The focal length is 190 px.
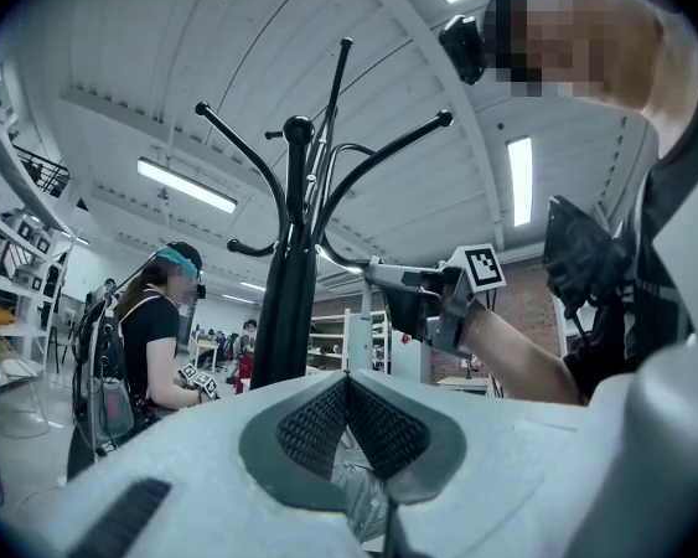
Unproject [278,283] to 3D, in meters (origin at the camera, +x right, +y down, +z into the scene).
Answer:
(-0.073, 0.004, 0.186)

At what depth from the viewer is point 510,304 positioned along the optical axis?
248.5 centimetres

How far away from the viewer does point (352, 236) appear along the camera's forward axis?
2923mm

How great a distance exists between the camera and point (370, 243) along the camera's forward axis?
3201 mm

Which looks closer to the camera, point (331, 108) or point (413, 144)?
point (331, 108)

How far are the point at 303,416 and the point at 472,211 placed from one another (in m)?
2.868

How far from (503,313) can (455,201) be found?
197.5cm

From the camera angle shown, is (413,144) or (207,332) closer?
(413,144)

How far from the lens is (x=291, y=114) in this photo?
4.073ft

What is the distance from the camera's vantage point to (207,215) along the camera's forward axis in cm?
248.4

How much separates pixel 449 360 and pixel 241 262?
463.7 centimetres

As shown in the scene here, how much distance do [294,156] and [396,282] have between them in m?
0.190

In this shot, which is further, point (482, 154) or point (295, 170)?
point (482, 154)

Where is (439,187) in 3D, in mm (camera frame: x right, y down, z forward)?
(1040, -1048, 1913)

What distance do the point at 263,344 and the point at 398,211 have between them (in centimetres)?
253.1

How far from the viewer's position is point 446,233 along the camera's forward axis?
2.723 meters

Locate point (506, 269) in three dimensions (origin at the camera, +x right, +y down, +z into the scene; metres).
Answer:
(2.681, -0.161, 2.654)

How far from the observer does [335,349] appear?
12.613 feet

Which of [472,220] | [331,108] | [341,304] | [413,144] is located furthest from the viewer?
[341,304]

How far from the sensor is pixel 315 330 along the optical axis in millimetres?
4367

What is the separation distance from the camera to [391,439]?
0.069m

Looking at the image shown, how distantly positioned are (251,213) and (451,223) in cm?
295.1

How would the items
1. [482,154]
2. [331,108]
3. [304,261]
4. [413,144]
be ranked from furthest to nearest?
[413,144] → [482,154] → [331,108] → [304,261]
